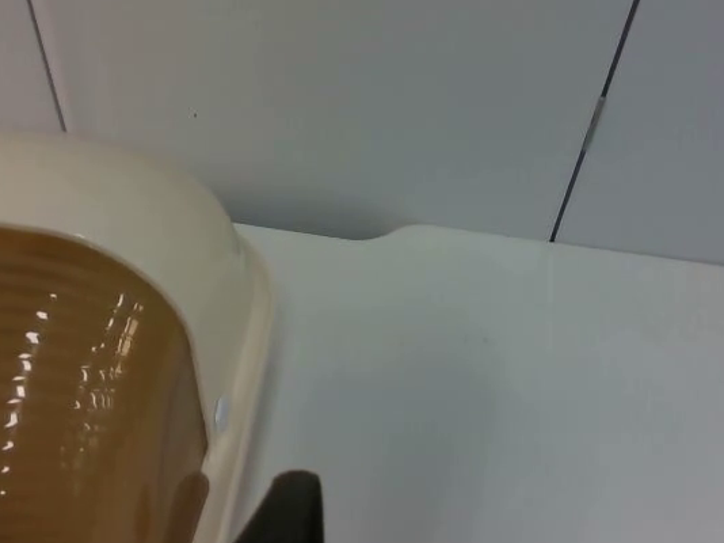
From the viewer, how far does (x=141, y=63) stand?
24.09 inches

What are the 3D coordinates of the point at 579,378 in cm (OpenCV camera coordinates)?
(15.7, 7.7, 59.6)

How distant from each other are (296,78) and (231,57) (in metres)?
0.048

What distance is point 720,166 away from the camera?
60.9 cm

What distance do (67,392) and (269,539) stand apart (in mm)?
248

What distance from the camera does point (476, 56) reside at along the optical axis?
56.8 centimetres

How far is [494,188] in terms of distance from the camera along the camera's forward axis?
654mm

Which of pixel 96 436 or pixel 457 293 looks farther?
pixel 457 293

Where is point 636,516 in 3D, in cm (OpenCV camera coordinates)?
(17.5, 15.6, 52.4)

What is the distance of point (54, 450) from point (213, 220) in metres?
0.122

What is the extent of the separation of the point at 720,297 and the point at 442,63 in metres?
0.293

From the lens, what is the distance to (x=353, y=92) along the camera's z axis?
605mm

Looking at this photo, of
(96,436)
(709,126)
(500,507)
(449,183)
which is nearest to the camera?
(96,436)

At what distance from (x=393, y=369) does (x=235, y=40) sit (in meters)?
0.257

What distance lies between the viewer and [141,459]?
33.4 centimetres

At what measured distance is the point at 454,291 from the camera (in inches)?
25.40

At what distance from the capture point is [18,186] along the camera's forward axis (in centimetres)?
33.0

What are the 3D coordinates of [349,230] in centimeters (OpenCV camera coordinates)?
(-1.1, -3.6, 71.3)

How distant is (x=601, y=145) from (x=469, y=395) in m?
0.207

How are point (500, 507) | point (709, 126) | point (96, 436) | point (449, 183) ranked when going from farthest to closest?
point (449, 183) > point (709, 126) > point (500, 507) > point (96, 436)

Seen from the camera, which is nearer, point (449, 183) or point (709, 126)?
point (709, 126)

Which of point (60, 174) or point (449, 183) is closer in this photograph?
point (60, 174)

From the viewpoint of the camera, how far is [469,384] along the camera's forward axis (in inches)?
23.03
